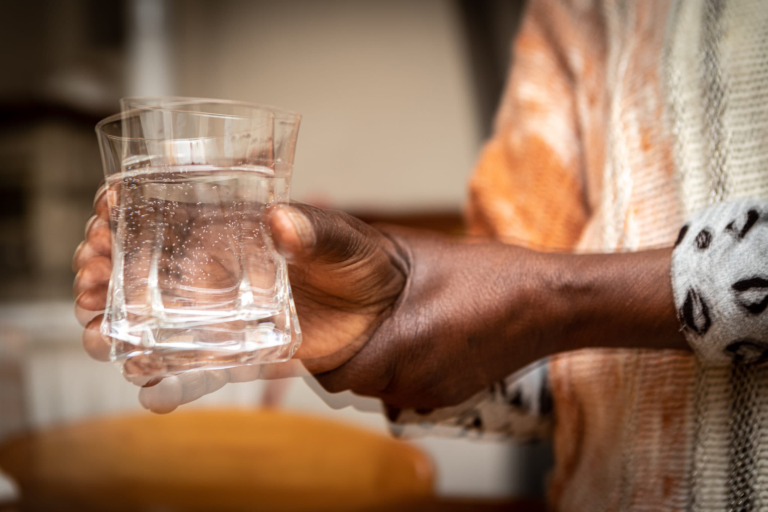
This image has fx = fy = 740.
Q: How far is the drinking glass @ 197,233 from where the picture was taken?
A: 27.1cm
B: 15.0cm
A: A
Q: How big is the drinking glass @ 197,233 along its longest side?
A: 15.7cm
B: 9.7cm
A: B
